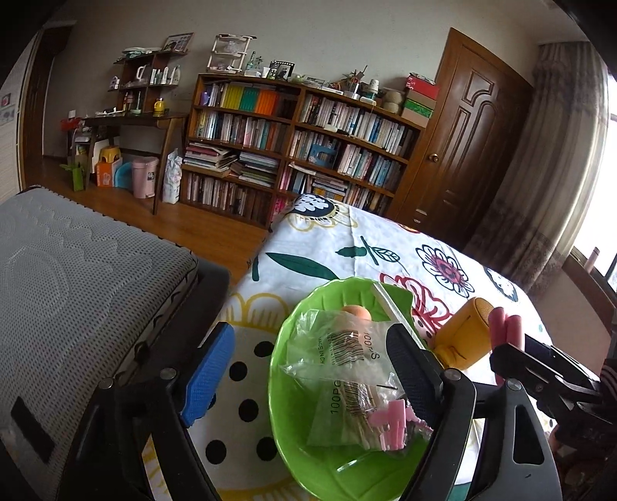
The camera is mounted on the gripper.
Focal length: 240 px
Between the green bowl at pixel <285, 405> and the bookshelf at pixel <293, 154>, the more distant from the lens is the bookshelf.
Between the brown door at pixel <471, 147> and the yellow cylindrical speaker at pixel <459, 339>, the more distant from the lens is the brown door.
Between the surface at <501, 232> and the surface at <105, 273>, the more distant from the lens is the surface at <501, 232>.
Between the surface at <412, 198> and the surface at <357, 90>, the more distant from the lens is the surface at <412, 198>.
